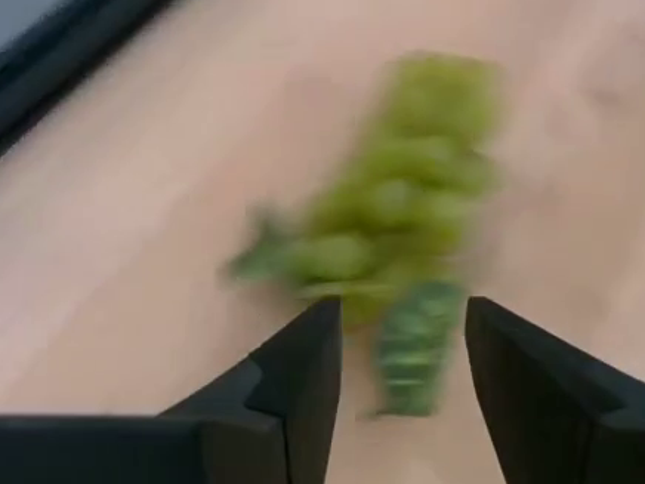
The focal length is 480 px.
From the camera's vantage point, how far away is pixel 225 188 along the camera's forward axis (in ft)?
0.68

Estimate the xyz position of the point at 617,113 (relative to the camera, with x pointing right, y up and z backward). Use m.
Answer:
(0.161, 0.071, -0.248)

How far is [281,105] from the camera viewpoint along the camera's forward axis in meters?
0.22

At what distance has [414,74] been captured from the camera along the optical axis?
0.588ft

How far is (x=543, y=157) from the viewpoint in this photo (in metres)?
0.23

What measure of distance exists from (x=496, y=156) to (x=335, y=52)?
9.3cm

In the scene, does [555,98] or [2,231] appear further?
[555,98]

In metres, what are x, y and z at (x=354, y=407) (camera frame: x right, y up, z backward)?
(0.013, -0.066, -0.191)

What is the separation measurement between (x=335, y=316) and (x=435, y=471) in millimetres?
129

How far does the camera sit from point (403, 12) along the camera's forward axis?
24.3cm

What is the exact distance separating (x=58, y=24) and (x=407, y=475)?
228 mm

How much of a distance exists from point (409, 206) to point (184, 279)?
3.72 inches

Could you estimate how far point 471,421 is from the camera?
0.644 feet

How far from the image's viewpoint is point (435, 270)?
0.17 metres

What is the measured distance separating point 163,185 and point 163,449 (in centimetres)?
17.9

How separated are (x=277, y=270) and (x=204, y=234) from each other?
48mm

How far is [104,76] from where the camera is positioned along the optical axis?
0.690 ft

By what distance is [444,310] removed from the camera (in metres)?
0.16

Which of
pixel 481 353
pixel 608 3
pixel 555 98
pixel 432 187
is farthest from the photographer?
pixel 608 3

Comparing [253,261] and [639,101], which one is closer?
[253,261]

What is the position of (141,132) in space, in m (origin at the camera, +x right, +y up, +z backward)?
(-0.076, 0.046, -0.207)

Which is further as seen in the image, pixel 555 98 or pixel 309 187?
pixel 555 98

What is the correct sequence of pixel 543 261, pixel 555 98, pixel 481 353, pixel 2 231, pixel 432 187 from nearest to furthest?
pixel 481 353 < pixel 432 187 < pixel 2 231 < pixel 543 261 < pixel 555 98
